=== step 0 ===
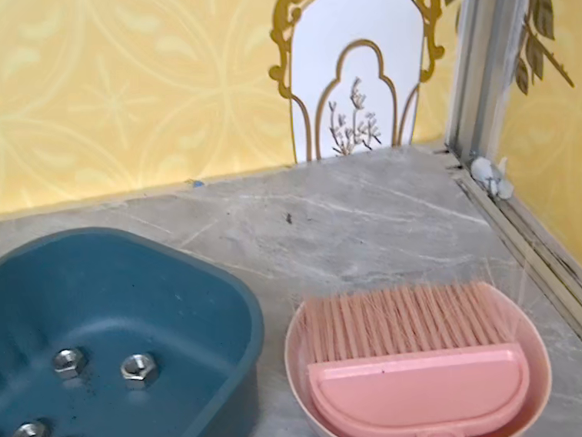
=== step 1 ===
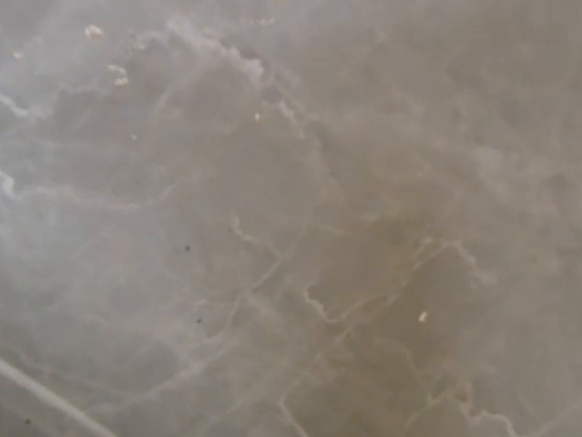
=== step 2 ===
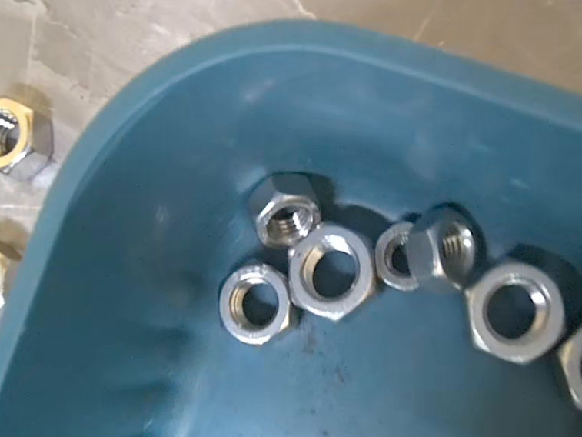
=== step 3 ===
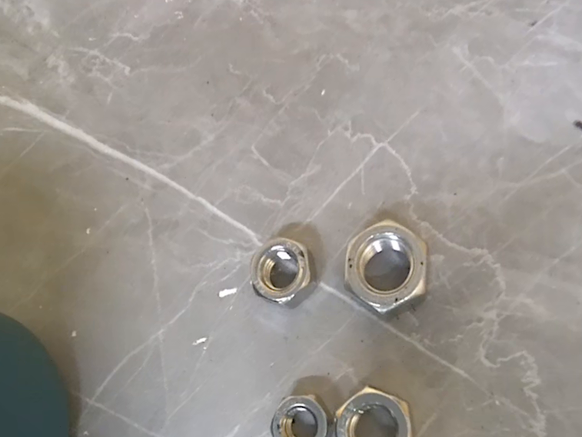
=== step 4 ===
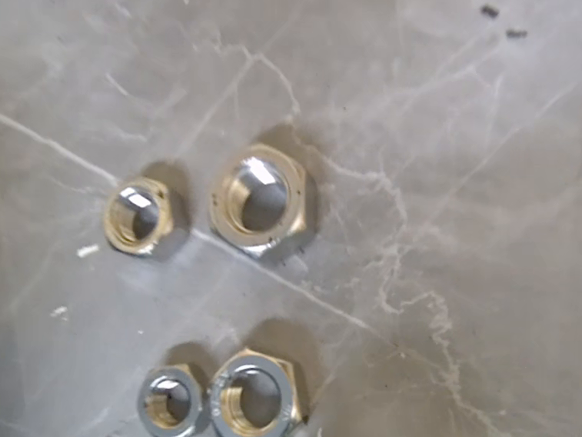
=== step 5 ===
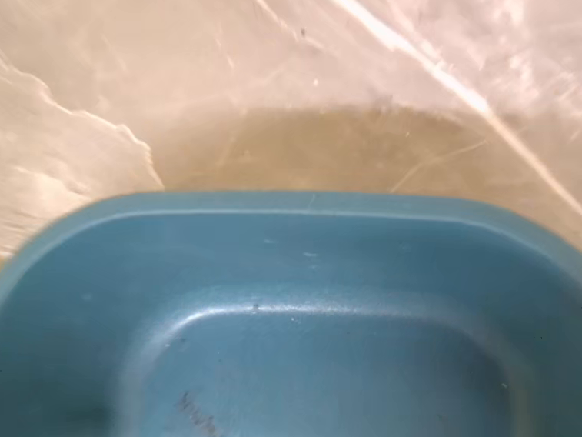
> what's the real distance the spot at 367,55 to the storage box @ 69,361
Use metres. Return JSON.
{"value_m": 0.145}
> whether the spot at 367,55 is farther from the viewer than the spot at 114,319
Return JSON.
{"value": true}
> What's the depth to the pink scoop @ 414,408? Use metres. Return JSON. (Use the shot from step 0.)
{"value_m": 0.259}
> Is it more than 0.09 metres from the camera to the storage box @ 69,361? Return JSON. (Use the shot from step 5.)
{"value": true}
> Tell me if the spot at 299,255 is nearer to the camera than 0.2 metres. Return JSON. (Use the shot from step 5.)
{"value": true}
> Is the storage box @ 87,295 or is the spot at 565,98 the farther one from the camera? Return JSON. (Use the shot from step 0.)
{"value": "spot at 565,98"}
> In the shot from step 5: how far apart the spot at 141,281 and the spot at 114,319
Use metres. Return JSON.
{"value_m": 0.017}
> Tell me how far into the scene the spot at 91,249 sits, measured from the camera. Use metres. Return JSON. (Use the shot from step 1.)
{"value_m": 0.101}
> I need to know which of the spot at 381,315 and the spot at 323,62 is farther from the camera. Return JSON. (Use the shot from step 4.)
{"value": "spot at 323,62"}
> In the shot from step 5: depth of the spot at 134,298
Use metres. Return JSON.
{"value_m": 0.168}
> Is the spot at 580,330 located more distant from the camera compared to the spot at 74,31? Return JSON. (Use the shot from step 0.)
{"value": false}
